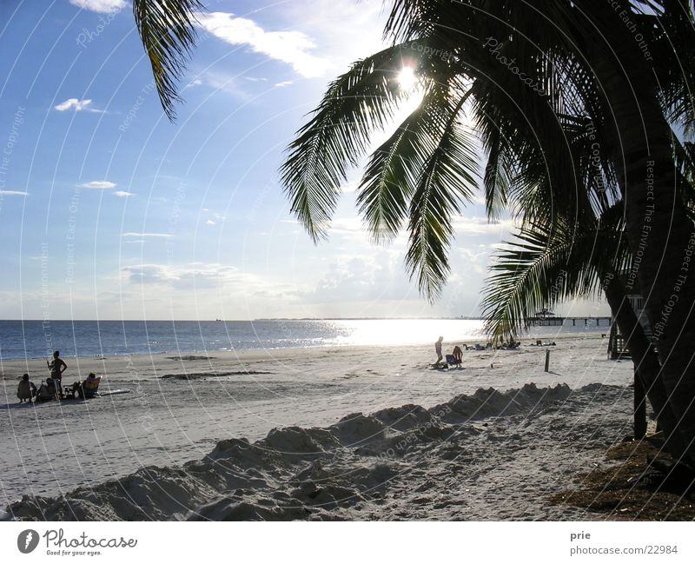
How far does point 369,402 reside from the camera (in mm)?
13398

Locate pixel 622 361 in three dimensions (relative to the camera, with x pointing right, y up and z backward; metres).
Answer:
(10.70, -3.08, -21.33)

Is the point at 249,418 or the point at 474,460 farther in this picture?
the point at 249,418

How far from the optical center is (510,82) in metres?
4.47

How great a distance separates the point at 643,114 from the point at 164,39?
3601mm

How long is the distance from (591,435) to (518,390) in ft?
12.5

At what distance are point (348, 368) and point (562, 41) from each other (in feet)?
76.4

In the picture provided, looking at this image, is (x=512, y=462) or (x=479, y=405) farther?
(x=479, y=405)

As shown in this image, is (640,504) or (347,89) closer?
(640,504)

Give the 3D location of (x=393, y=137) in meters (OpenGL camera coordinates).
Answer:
(0.61, 1.88, -7.16)

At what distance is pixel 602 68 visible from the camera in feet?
13.8

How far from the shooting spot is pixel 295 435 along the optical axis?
715 centimetres

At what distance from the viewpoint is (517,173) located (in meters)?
7.32

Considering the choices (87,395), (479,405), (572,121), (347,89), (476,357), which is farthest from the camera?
(476,357)

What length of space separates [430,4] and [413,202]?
2.78 m

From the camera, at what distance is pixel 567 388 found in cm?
1208

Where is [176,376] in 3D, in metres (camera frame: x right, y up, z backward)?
(-7.42, -4.12, -23.83)

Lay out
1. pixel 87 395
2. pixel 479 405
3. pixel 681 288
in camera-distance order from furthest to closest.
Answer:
pixel 87 395, pixel 479 405, pixel 681 288

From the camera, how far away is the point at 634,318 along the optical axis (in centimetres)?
603

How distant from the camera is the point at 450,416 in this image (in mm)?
8938

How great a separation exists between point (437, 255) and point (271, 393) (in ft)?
34.6

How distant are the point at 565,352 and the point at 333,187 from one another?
28.2 meters

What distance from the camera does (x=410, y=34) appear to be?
5156 millimetres
